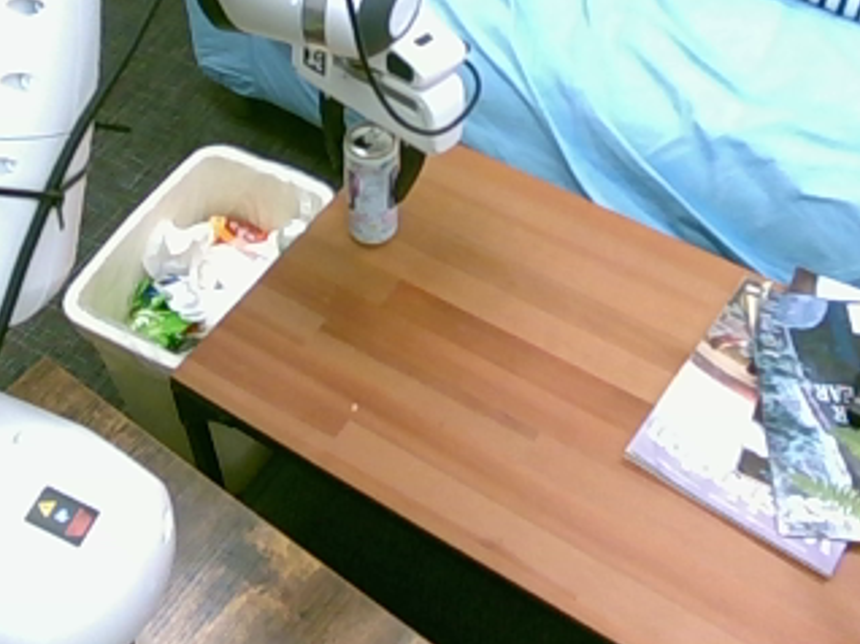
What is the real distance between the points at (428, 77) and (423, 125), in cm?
6.1
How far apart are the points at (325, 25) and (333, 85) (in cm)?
21.3
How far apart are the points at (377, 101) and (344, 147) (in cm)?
12.1
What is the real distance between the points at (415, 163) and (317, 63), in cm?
13.8
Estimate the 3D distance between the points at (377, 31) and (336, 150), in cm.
29.1
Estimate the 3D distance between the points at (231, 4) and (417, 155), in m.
0.27
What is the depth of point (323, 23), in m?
0.85
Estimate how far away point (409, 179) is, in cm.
108.4
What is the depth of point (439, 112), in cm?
97.5
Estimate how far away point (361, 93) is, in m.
1.04
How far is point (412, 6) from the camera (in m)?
0.89
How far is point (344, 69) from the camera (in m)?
1.04
